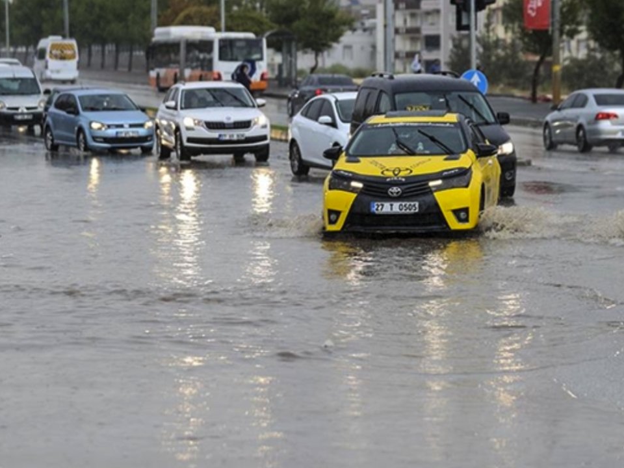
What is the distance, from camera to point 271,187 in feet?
90.2

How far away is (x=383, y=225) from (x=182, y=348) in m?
7.51

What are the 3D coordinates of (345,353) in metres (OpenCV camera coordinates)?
(0.20, 0.73, 11.07)

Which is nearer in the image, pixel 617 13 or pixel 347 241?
pixel 347 241

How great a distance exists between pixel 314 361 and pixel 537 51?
60.0 meters

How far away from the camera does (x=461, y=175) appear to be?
1896 cm

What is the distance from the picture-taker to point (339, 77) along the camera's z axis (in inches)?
2775

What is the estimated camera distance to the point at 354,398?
31.1ft

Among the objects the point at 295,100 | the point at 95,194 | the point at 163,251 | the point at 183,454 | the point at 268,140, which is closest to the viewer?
the point at 183,454

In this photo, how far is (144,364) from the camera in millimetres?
10695

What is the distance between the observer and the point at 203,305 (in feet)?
44.5

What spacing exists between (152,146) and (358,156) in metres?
19.6

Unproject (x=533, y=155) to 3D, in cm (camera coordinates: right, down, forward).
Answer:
(448, -159, 3697)

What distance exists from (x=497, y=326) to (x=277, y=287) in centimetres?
287

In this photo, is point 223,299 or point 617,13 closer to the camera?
point 223,299

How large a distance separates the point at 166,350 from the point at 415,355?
155 cm

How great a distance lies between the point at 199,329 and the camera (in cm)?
1220

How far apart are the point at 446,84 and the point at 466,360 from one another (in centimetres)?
1507

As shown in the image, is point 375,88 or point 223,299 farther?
point 375,88

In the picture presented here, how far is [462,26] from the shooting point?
32433mm

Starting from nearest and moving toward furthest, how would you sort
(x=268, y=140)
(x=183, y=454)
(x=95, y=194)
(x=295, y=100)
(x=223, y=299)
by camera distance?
(x=183, y=454)
(x=223, y=299)
(x=95, y=194)
(x=268, y=140)
(x=295, y=100)

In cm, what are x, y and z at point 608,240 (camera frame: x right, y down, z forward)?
(293, 6, 1807)

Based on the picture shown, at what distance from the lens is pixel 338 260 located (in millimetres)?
16764
